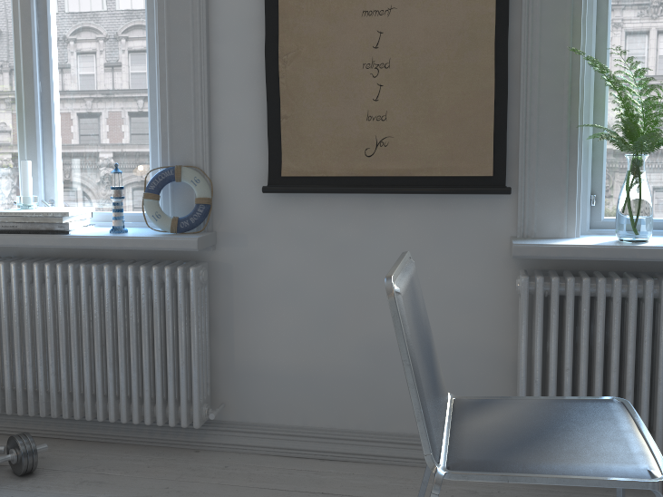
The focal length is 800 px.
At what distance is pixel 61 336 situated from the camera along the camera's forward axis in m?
2.71

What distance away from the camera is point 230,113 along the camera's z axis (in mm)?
2655

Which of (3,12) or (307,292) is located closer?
(307,292)

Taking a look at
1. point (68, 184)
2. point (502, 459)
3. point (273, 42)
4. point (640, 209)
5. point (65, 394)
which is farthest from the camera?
point (68, 184)

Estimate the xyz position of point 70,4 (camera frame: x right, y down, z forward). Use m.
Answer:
(-0.94, -0.87, 2.83)

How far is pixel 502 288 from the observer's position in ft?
8.43

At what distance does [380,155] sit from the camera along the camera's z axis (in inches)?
100

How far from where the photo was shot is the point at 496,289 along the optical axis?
2573mm

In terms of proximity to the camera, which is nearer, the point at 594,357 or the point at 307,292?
the point at 594,357

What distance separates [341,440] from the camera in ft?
8.88

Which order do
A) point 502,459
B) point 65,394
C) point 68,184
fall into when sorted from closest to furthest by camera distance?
point 502,459, point 65,394, point 68,184

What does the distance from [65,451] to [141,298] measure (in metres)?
0.61

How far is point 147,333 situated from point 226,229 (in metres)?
0.43

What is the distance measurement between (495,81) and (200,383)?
4.46 feet

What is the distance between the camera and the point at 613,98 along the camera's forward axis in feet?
8.37

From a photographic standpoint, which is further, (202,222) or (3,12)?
(3,12)

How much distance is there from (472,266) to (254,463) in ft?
3.15

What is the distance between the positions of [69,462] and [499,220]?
63.3 inches

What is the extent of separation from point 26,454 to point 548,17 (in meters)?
2.09

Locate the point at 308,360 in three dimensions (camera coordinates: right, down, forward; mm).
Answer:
(-77, 377, 2717)

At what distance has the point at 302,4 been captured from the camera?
2.52 m

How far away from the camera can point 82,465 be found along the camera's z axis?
8.61 feet

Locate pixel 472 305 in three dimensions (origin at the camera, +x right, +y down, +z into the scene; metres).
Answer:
(0.45, 0.18, 2.59)
